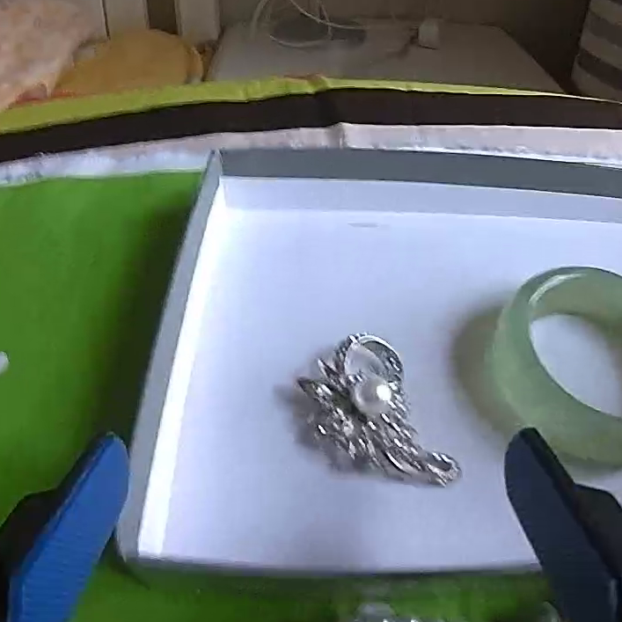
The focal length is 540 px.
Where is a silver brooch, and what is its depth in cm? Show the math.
Pixel: (361, 422)
Opposite edges: (328, 448), (408, 404)
Size in the image = √((408 - 328)² + (448 - 404)²) = 91 px
Real size ≈ 2.9 cm
Depth = focal length · real size / size in the image = 540 · 2.9 / 91 = 17.2 cm
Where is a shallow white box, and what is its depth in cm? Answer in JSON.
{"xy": [302, 247], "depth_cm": 22.0}
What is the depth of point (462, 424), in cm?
16.4
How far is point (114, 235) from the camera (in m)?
0.230
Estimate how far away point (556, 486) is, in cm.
8.5
